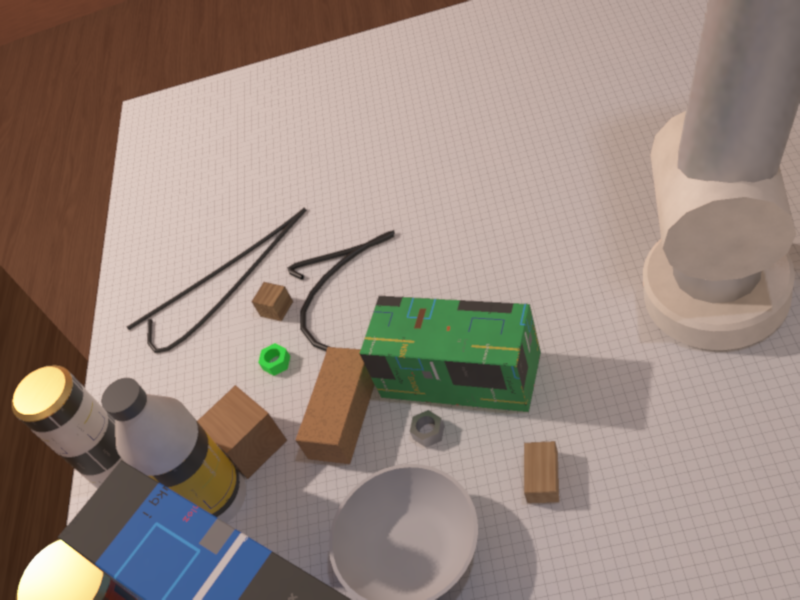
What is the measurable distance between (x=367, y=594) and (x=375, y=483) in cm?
8.9

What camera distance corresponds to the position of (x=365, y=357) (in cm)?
76.3

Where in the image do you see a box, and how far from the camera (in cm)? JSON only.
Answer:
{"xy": [453, 352], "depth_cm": 73.6}

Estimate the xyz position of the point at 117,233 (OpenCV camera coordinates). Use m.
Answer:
(-0.325, -0.076, 1.046)

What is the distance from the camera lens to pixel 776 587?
2.081 feet

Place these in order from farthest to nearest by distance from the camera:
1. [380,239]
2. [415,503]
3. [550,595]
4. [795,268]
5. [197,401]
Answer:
[380,239] → [197,401] → [795,268] → [415,503] → [550,595]

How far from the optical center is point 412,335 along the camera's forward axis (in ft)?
2.484

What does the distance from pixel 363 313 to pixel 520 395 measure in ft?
0.655

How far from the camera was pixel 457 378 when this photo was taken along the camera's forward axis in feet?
2.468

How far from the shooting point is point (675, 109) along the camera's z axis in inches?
37.19

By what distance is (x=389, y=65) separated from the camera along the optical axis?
1.113 metres

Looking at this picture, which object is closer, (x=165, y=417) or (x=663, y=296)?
(x=165, y=417)

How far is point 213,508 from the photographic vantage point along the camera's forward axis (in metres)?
0.754

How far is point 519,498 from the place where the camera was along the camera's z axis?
0.723m

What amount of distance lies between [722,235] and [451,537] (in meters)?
0.307

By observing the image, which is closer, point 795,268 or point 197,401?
point 795,268

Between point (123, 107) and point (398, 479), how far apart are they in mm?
714

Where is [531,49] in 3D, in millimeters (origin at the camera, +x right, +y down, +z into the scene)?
(154, -293, 1063)
